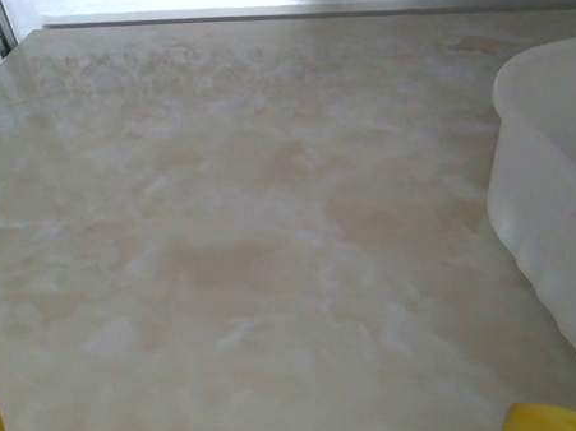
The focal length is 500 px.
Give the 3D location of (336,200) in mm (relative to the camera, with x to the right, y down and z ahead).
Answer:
(23, -7, 250)

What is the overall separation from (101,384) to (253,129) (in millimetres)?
174

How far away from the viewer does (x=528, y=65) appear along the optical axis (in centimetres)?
20.5

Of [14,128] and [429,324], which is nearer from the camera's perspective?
[429,324]

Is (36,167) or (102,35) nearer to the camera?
(36,167)

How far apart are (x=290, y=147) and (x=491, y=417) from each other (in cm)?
17.1

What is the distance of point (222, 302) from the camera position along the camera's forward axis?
0.671 feet

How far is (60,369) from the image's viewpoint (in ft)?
0.599

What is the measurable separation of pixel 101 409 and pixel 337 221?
0.131 metres

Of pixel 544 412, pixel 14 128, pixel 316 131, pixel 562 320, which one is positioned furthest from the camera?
pixel 14 128

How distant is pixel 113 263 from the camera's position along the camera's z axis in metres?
0.223

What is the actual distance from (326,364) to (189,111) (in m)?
0.198

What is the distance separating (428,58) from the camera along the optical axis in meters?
0.357

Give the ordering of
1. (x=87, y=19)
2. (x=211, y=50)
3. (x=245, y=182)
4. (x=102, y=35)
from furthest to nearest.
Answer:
(x=87, y=19) > (x=102, y=35) > (x=211, y=50) > (x=245, y=182)

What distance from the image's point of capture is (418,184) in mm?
257

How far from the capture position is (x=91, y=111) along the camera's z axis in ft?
1.070

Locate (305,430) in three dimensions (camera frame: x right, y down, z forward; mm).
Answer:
(6, 71, 164)

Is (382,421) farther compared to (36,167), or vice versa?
(36,167)

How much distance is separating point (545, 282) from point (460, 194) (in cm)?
6.8

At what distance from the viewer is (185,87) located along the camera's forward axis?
343 mm

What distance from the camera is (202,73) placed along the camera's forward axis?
1.169 feet

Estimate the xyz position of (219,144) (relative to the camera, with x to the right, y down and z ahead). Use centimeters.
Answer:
(-4.0, -4.1, 29.0)

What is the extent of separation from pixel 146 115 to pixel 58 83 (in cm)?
9.3
